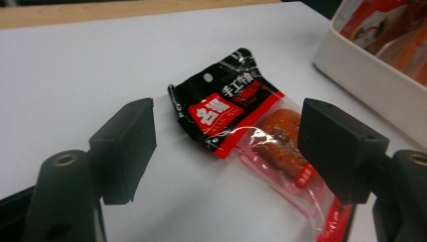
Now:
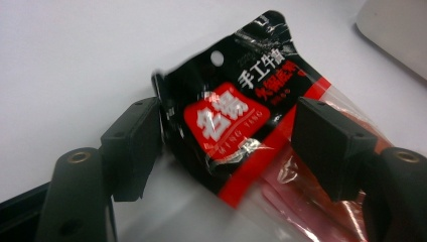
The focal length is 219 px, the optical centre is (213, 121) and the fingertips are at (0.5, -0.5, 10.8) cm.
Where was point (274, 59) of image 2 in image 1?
[246, 79]
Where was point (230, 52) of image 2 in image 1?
[216, 74]
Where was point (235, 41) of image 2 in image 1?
[219, 67]
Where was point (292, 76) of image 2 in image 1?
[258, 89]
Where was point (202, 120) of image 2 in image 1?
[200, 114]
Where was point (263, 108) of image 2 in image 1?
[239, 107]
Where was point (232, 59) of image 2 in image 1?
[217, 78]
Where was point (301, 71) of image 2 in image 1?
[264, 86]
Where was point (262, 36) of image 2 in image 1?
[237, 64]
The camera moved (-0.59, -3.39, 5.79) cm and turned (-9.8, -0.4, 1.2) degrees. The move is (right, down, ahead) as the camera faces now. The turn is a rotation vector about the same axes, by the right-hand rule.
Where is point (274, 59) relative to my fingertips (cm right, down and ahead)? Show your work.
Same point in image 1: (246, 79)
Lens distortion: small
Without the rotation = (246, 79) rotated by (9.8, 0.4, -1.2) degrees = (248, 38)
Shift in x = 248 - 274 = -26 px
Pixels from centre = 248 - 213 = 35 px
Depth = (focal length * move right - pixels from centre * move ahead) / shift = (219 * (-0.59) - 35 * 5.79) / (-26) = (-129.21 - 202.65) / (-26) = -331.86 / (-26) = 12.8 cm
Right of the camera = (x - centre x) * depth / focal length = (274 - 213) * 12.8 / 219 = 3.6 cm
Down from the camera = (y - centre y) * depth / focal length = (59 - 121) * 12.8 / 219 = -3.6 cm
From the fingertips = (right, down, depth) - fingertips = (3.6, -3.6, 12.8) - (0.5, -0.5, 10.8) = (3.1, -3.1, 2.0) cm
Between the fingers? no
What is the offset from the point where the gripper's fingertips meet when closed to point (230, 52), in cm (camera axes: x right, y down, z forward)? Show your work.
Same point in image 1: (216, 74)
Lens distortion: small
Without the rotation = (216, 74) rotated by (9.8, 0.4, -1.2) degrees = (216, 33)
Shift in y = 33 - 52 = -19 px
Pixels from centre = 33 - 121 = -88 px
Depth = (focal length * move down - pixels from centre * move ahead) / shift = (219 * (-3.39) - (-88) * 5.79) / (-19) = (-742.41 - (-509.52)) / (-19) = -232.89 / (-19) = 12.3 cm
Right of the camera = (x - centre x) * depth / focal length = (230 - 213) * 12.3 / 219 = 1.0 cm
Down from the camera = (y - centre y) * depth / focal length = (52 - 121) * 12.3 / 219 = -3.9 cm
From the fingertips = (right, down, depth) - fingertips = (1.0, -3.9, 12.3) - (0.5, -0.5, 10.8) = (0.5, -3.4, 1.5) cm
Between the fingers? no
